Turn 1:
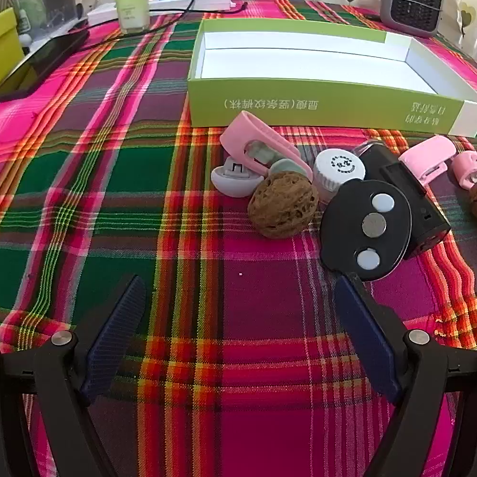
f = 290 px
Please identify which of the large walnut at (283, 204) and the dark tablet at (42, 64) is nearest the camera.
large walnut
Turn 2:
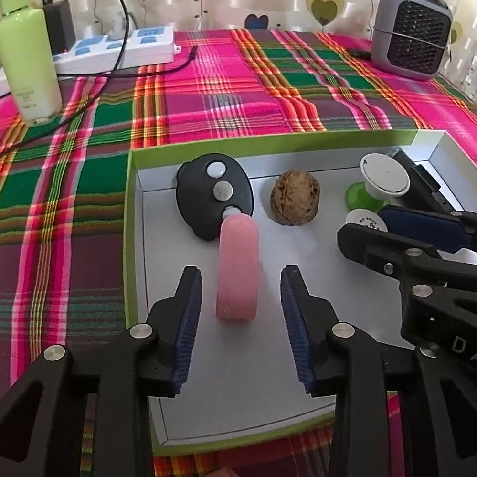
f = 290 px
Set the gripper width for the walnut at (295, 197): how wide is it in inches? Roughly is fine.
1
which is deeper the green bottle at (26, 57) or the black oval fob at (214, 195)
green bottle
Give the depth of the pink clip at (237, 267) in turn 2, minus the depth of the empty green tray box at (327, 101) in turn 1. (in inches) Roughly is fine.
-2
